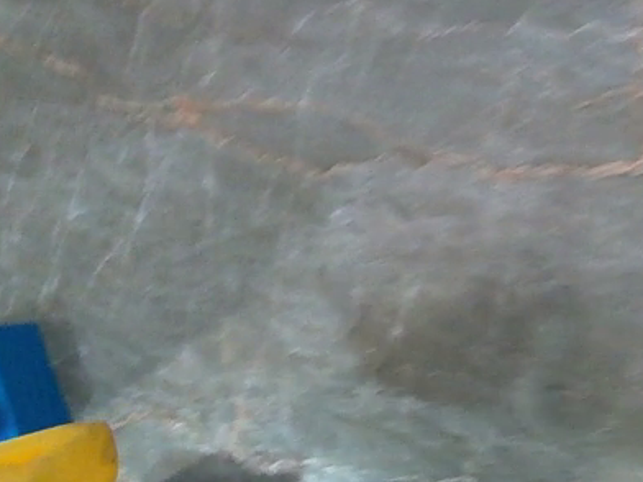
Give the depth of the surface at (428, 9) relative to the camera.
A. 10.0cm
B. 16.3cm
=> B.
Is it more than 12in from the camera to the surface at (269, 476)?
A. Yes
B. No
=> B.
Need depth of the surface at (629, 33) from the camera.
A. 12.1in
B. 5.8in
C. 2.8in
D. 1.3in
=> B.
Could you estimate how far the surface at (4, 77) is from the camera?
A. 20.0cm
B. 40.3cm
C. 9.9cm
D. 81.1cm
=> A.
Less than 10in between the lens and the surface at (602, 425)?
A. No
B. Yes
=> B.
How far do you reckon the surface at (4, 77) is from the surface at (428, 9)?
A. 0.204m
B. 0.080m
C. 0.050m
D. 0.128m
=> D.
